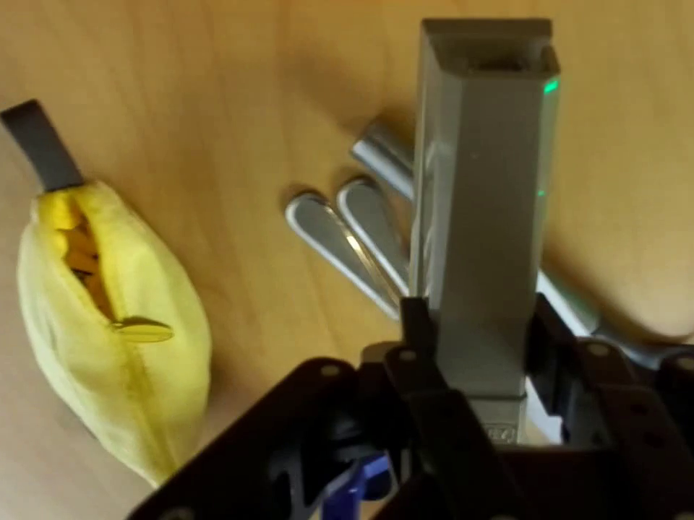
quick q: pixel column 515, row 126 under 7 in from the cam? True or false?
True

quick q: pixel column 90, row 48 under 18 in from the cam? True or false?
True

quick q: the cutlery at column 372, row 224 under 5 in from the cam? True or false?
False

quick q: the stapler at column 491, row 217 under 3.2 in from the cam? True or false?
False

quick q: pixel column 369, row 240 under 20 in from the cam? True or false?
True

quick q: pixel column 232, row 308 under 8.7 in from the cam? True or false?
False

